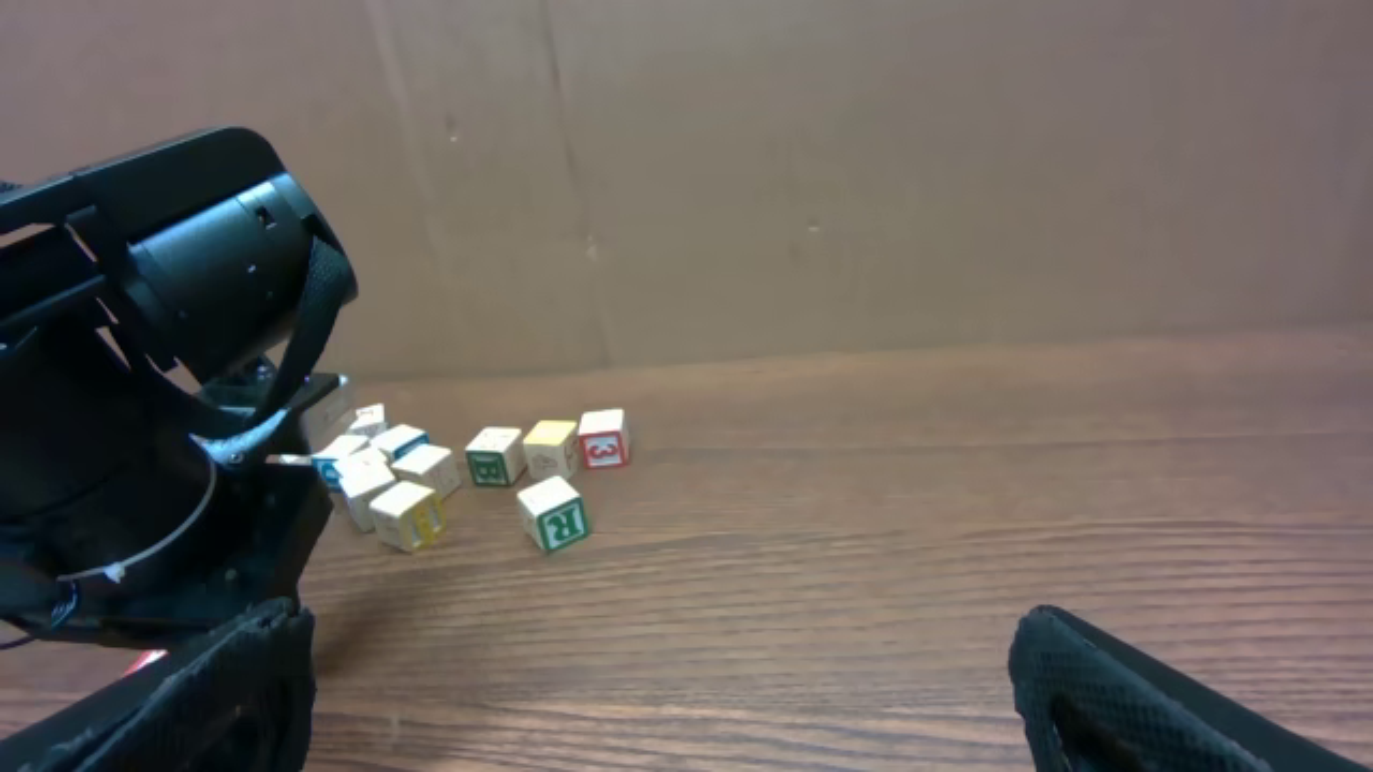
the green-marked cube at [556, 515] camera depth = 40.6cm
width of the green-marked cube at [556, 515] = 3.6cm
